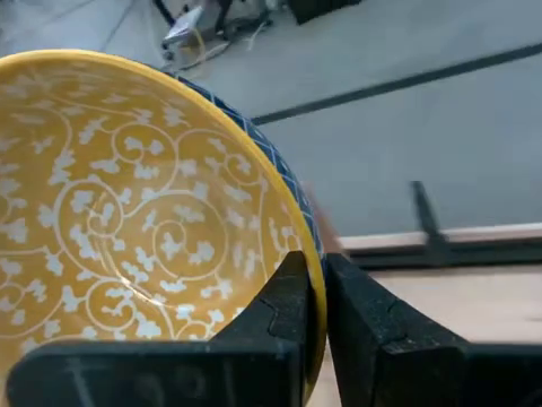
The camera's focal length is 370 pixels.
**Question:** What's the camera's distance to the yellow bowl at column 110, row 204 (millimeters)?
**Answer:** 146 millimeters

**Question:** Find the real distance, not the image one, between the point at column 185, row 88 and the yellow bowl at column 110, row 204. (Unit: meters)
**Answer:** 0.08 meters

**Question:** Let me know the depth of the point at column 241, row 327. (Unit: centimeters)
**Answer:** 6 centimeters

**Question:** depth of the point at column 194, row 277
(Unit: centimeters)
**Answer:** 14 centimeters

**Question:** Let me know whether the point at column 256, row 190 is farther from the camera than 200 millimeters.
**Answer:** No

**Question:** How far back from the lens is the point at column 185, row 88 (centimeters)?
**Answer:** 9 centimeters

